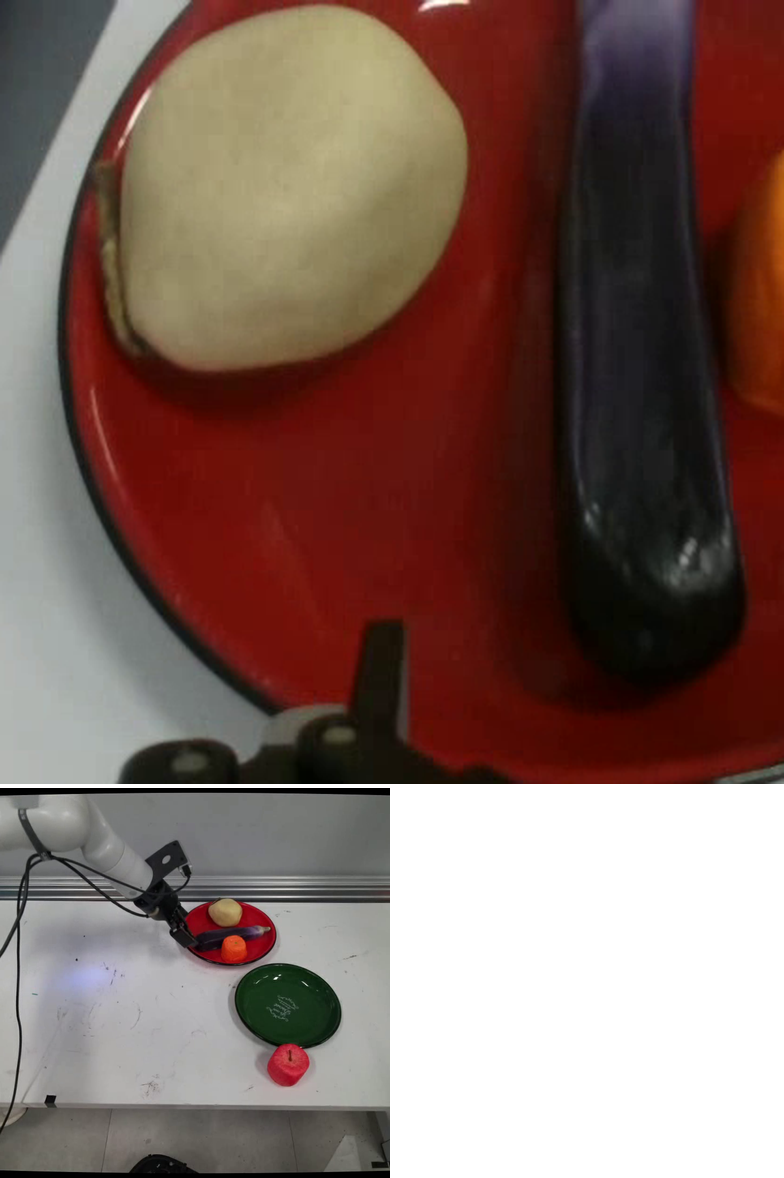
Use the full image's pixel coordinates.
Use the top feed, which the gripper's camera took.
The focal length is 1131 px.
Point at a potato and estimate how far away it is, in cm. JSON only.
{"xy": [289, 190], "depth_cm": 23.8}
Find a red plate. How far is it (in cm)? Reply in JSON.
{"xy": [368, 488], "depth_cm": 28.1}
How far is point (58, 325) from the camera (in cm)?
26.5
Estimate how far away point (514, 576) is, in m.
0.269
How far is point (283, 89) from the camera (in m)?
0.241
